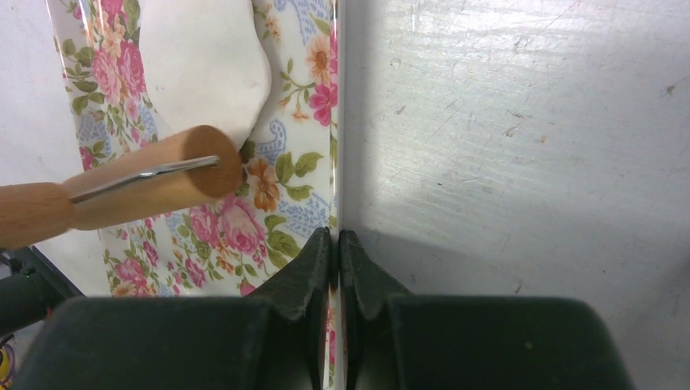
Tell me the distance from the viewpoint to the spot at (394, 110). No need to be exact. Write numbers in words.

one hundred twenty-five millimetres

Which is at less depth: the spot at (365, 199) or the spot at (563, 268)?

the spot at (563, 268)

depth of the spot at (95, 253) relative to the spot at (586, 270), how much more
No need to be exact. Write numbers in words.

two hundred fourteen millimetres

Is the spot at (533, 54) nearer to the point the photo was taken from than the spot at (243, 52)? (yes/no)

yes

